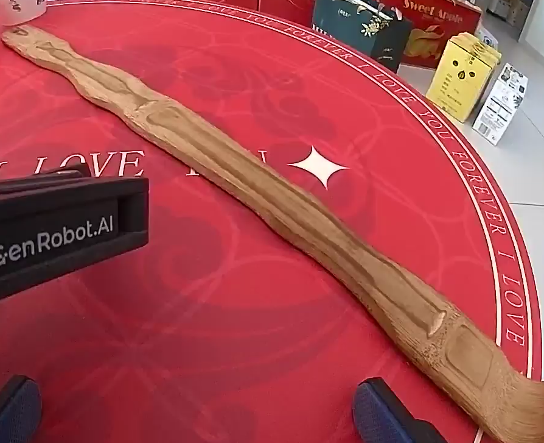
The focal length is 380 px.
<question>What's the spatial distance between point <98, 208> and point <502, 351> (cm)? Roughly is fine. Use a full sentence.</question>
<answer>The straight-line distance between point <98, 208> and point <502, 351> is 16 centimetres.</answer>
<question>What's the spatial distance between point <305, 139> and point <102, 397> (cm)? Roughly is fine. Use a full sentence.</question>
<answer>The straight-line distance between point <305, 139> and point <102, 397> is 15 centimetres.</answer>
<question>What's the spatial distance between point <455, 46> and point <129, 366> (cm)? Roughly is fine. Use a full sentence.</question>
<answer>The straight-line distance between point <455, 46> and point <129, 366> is 127 centimetres.</answer>
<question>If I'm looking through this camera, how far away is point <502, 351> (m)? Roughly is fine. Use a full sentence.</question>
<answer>The range from the camera to point <502, 351> is 0.13 metres.</answer>
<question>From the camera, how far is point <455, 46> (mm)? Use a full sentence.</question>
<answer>The distance from the camera to point <455, 46> is 1006 millimetres.</answer>
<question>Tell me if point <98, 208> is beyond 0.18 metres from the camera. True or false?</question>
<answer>False</answer>
